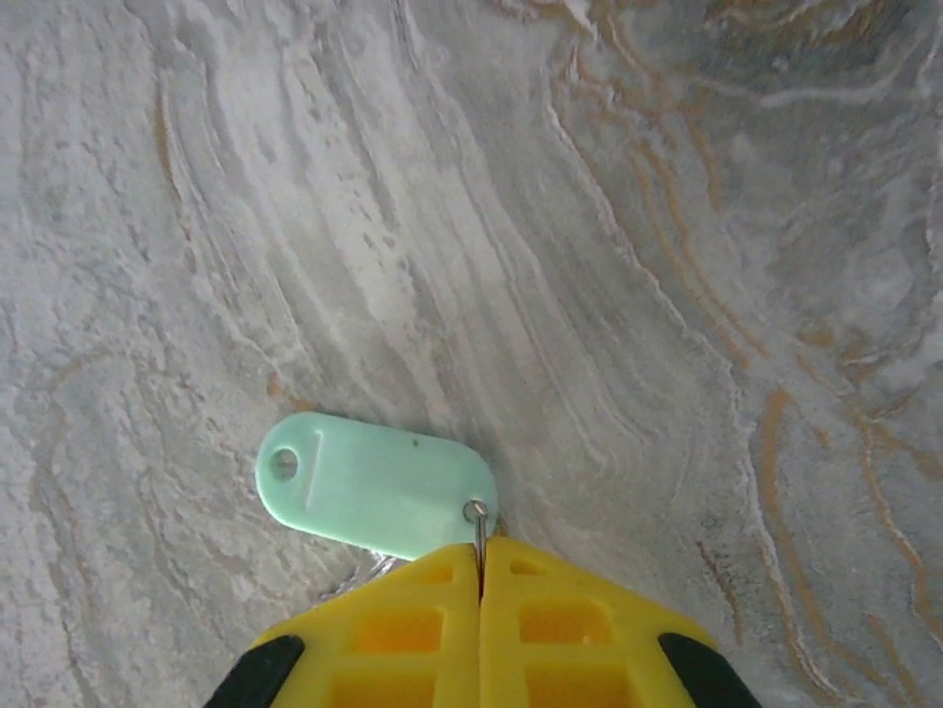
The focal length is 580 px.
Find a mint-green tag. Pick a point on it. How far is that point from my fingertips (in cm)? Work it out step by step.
Where the fingertips would meet: pixel (479, 572), depth ~ 9.3 cm
Mint-green tag: pixel (376, 484), depth ~ 10.5 cm
Ahead = object depth - fingertip depth = 10.5 - 9.3 = 1.2 cm
Right of the fingertips ~ -1.9 cm
Down from the fingertips ~ -1.2 cm
Straight-line distance = sqrt(ahead**2 + right**2 + down**2) = sqrt(1.2**2 + (-1.9)**2 + (-1.2)**2) = 2.5 cm
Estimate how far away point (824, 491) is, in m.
0.096
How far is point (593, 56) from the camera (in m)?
0.103
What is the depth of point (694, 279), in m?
0.100
